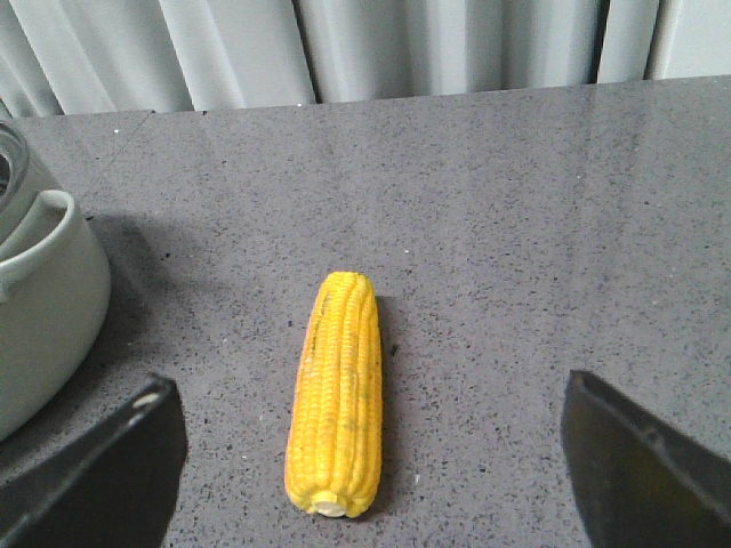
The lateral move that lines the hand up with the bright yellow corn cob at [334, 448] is 0.017 meters left.
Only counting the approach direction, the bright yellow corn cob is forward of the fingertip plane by 0.129 meters.
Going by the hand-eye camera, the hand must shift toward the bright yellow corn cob down.
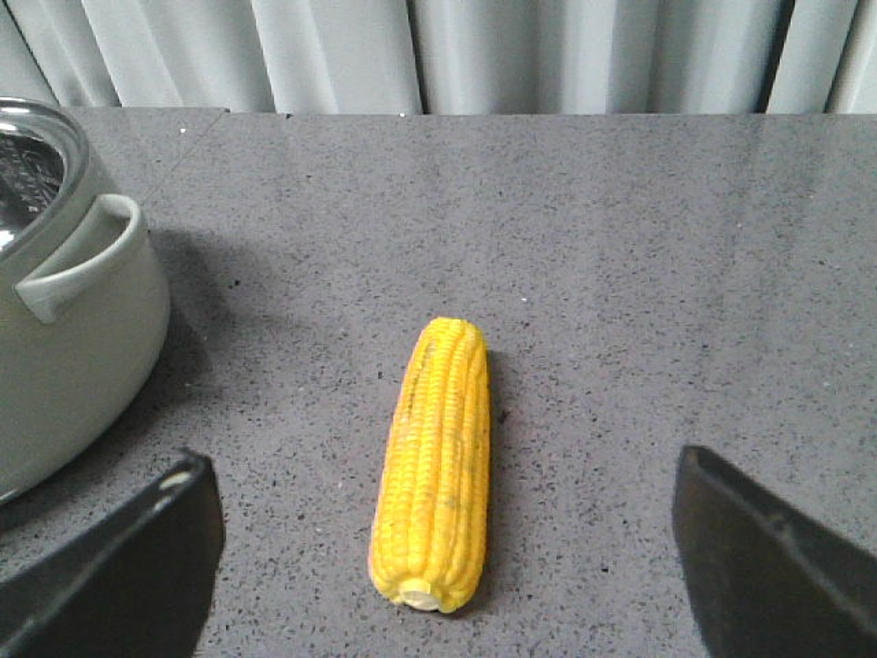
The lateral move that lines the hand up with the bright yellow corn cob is 0.004 meters left.
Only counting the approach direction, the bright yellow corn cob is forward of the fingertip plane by 0.133 meters.
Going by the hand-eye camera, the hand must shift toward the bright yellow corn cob down.
